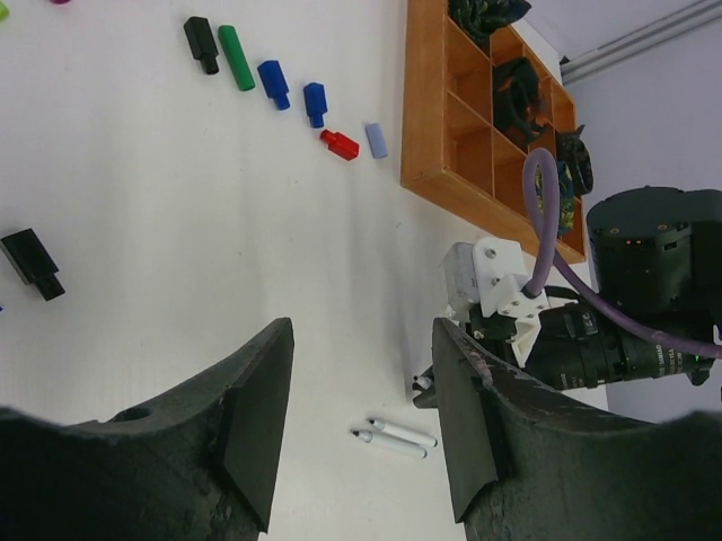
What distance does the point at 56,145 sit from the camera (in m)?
0.22

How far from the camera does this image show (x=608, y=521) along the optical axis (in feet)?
0.15

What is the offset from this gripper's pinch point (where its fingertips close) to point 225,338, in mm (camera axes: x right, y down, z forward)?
(-85, 23, 121)

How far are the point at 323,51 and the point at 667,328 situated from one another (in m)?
0.33

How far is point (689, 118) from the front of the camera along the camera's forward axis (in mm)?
721

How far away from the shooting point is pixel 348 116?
379mm

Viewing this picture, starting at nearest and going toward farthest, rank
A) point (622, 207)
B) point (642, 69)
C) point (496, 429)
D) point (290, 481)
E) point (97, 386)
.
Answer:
point (496, 429), point (97, 386), point (622, 207), point (290, 481), point (642, 69)

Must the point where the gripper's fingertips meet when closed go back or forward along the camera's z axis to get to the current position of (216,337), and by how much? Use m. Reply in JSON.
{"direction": "forward", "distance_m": 0.117}

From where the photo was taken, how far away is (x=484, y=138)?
1.508 ft

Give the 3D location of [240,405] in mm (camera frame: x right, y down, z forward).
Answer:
(-25, 26, 85)

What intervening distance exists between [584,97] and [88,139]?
2.855 ft

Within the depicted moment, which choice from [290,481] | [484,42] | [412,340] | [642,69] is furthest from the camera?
[642,69]

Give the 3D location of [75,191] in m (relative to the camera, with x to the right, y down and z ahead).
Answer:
(-0.150, -0.040, 0.224)

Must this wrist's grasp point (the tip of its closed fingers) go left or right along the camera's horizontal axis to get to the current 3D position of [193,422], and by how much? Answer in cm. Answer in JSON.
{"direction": "left", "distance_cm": 2.4}

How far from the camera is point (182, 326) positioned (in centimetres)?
25.2

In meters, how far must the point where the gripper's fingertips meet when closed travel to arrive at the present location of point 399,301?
0.24

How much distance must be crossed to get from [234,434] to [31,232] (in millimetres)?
184

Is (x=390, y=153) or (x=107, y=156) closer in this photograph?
(x=107, y=156)

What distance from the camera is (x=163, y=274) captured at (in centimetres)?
24.9

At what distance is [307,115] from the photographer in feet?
1.13

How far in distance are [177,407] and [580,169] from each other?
0.67m

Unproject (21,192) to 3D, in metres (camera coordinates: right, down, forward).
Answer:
(-0.165, -0.037, 0.208)

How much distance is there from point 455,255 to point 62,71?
0.23 m

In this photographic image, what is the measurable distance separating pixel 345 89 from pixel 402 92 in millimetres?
81

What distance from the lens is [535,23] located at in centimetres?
73.2

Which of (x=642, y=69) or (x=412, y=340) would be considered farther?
(x=642, y=69)
